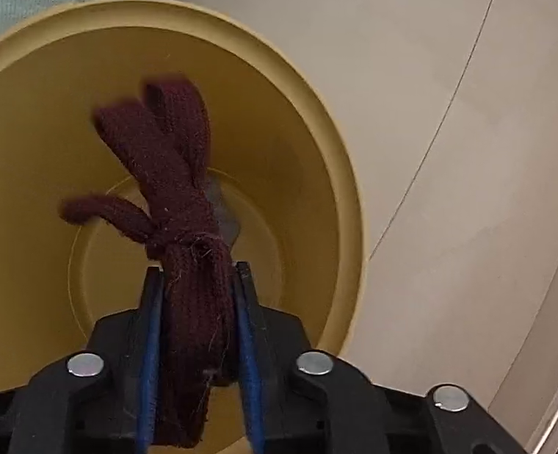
[request] Depth check: which is nearer the camera, the point at (34, 412) or the point at (78, 106)?
[reply] point at (34, 412)
[request] Does the yellow bin at (340, 188) fall at a range of less than 10 inches from the camera? Answer yes or no.
[reply] yes
[request] depth of the point at (516, 85) relative to the point at (23, 0), how much more
In inches, please. Digits only.
[reply] 8.3
[request] How much is the distance from the yellow bin at (340, 188) to the point at (78, 106)? In inches, please. Digits only.
[reply] 8.4
[request] Camera distance of the point at (444, 377)? In inches, please. Digits only.
[reply] 17.9
[request] Along the viewing direction, how far away is the point at (228, 228)? In inches, please. Digits only.
[reply] 18.1
